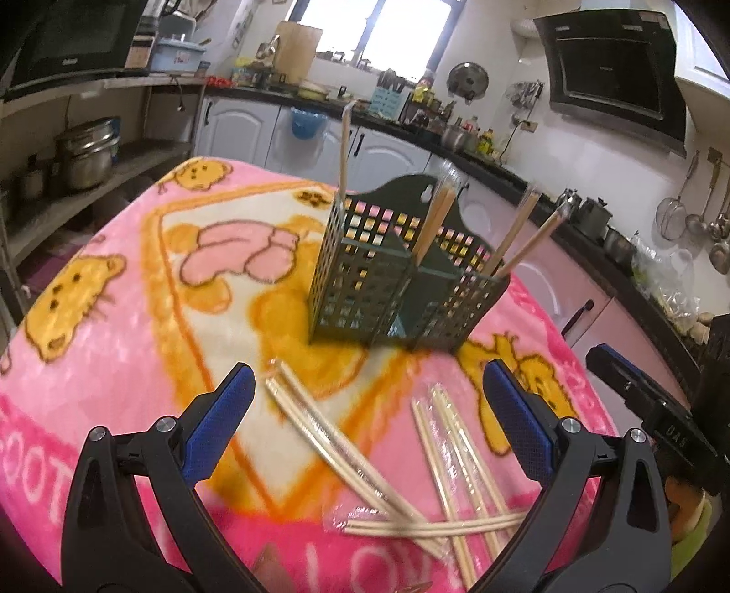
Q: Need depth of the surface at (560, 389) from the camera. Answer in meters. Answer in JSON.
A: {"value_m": 0.325}
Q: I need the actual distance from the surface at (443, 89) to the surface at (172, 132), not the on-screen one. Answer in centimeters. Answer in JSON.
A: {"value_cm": 175.4}
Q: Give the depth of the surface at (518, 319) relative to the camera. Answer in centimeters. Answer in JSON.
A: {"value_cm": 42.4}
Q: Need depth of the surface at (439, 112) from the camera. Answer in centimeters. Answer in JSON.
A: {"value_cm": 159.6}
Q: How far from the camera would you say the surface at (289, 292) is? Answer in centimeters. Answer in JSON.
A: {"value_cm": 29.9}
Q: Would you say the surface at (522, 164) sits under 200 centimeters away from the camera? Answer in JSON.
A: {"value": true}
